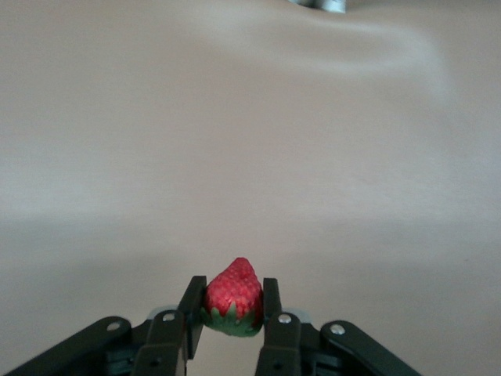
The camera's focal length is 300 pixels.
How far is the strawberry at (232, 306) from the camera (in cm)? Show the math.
Real size ≈ 3.4 cm
Endpoints: (232, 262), (232, 335)
Size in the image = 335 - 262 = 73 px
Distance from the camera = focal length · real size / size in the image = 300 · 3.4 / 73 = 14.0 cm
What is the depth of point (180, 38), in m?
0.344
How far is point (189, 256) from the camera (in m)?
0.328
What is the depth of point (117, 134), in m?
0.331
